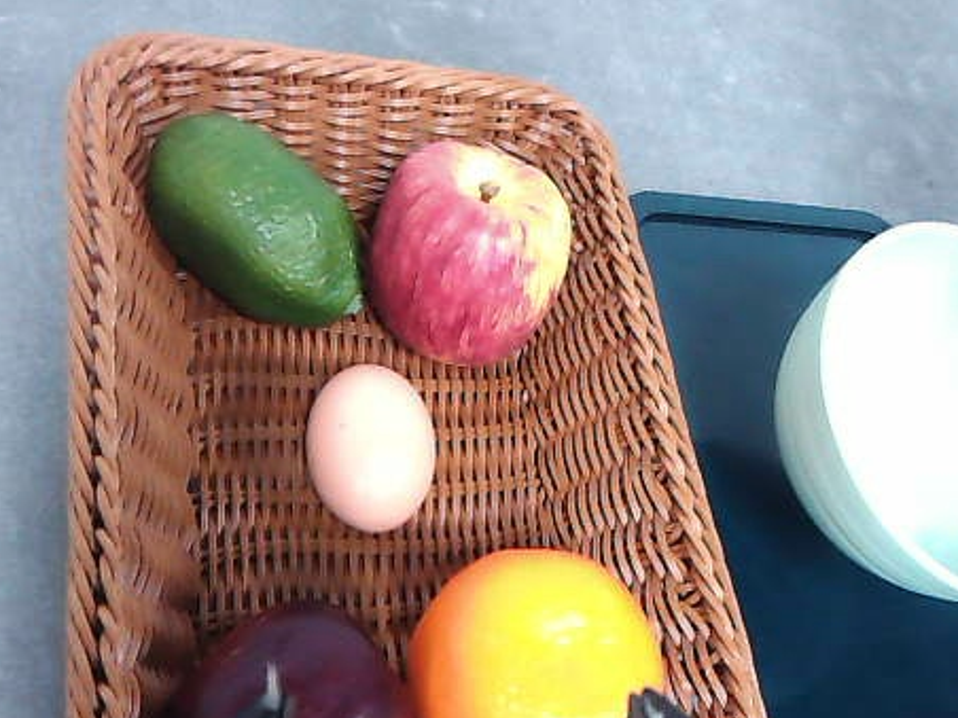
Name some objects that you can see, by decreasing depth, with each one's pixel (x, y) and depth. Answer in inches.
red apple: [469, 244], 12.5 in
green avocado: [242, 212], 12.5 in
brown egg: [371, 441], 12.3 in

